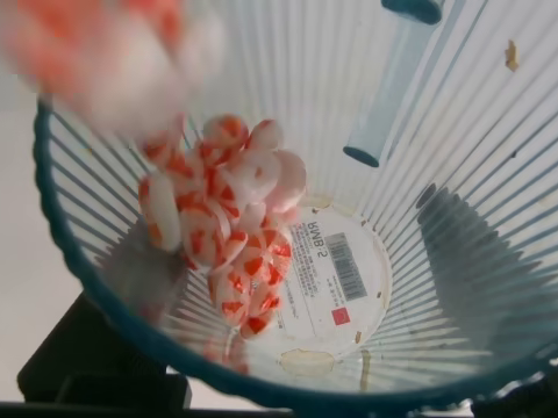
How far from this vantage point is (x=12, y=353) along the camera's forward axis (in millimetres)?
327

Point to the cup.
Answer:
[464,174]

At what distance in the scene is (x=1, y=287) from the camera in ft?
1.013

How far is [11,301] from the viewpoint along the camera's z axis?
0.315 m

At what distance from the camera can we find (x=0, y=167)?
257mm

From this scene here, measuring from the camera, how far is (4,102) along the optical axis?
238mm

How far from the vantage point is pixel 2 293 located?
1.022 ft

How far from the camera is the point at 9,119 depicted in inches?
9.53

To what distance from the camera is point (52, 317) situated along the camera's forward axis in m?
0.325
